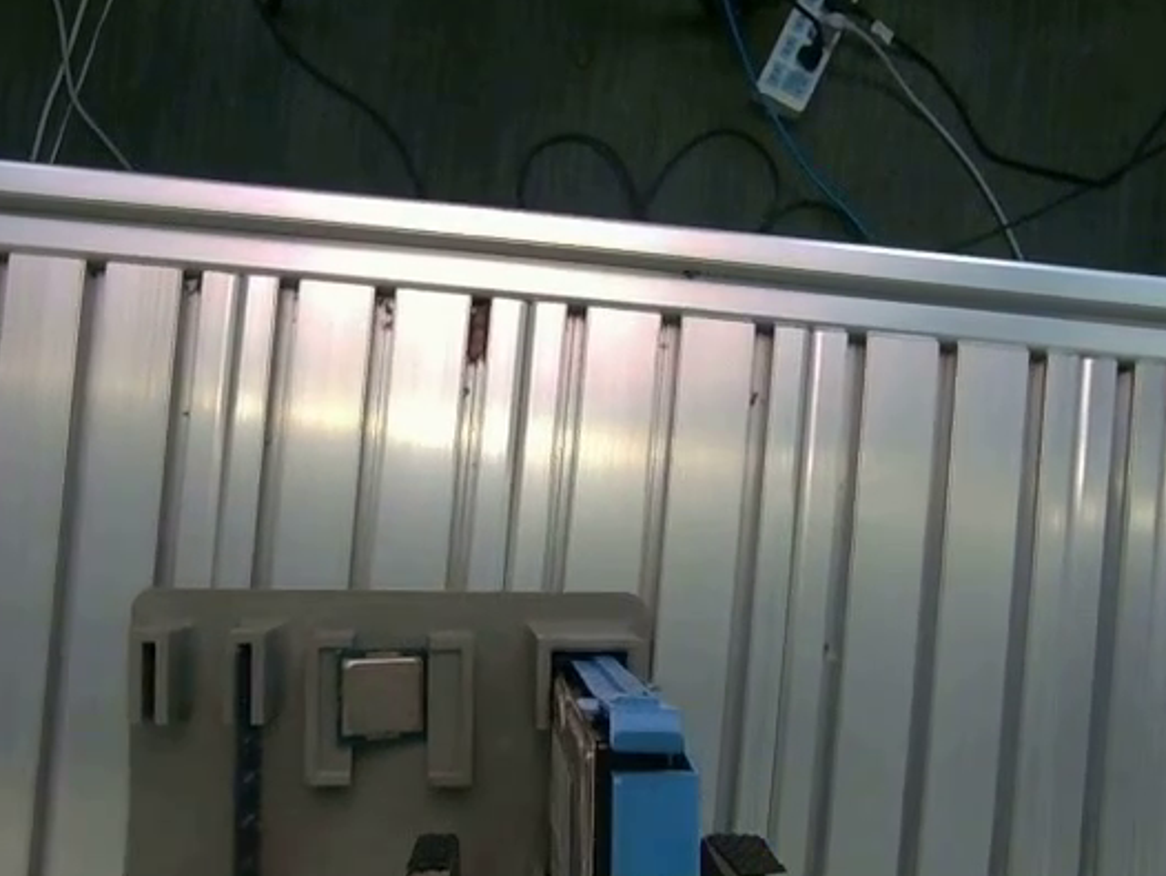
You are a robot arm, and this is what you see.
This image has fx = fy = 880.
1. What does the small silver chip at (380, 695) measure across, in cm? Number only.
3.2
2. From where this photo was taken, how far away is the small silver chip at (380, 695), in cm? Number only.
34.3
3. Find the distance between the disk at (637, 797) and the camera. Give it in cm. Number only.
20.4
